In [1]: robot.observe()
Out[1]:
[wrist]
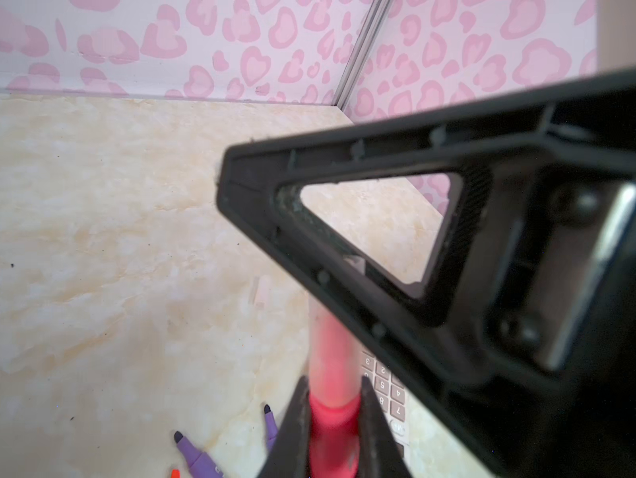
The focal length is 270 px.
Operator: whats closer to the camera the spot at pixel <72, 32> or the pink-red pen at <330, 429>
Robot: pink-red pen at <330, 429>
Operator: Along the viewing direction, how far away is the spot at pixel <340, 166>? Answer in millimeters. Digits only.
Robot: 57
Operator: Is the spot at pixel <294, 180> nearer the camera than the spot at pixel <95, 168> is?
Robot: yes
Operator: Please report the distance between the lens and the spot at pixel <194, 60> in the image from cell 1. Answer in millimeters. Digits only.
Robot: 505
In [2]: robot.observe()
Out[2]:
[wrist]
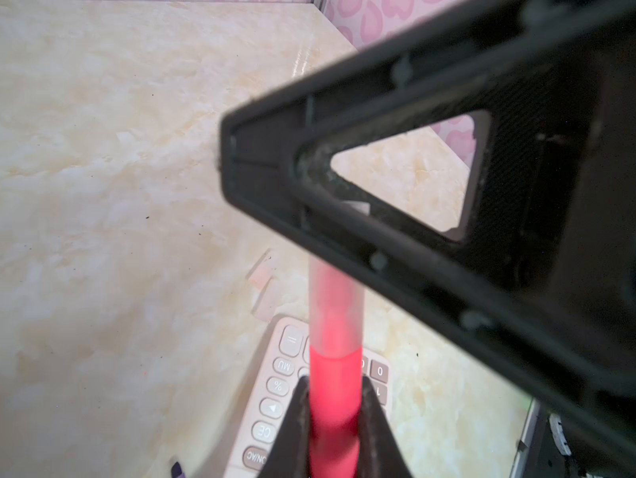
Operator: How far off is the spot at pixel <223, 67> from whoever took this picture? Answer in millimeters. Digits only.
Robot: 386
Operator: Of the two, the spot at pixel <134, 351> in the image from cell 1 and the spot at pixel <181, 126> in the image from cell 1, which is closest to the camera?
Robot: spot at pixel <134, 351> in the image from cell 1
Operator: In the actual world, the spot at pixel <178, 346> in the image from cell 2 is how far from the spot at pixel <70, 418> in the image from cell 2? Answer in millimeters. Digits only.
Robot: 67
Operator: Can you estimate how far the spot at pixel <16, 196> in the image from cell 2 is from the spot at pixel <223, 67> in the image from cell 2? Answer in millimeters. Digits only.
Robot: 272
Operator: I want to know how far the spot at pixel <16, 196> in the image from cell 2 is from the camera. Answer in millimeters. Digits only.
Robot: 230
